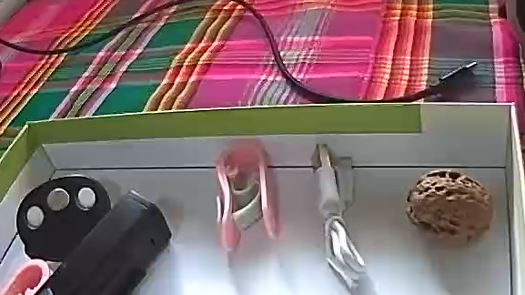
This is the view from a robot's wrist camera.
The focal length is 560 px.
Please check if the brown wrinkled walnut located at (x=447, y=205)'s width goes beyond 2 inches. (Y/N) N
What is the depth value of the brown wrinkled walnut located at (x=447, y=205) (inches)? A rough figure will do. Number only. 8
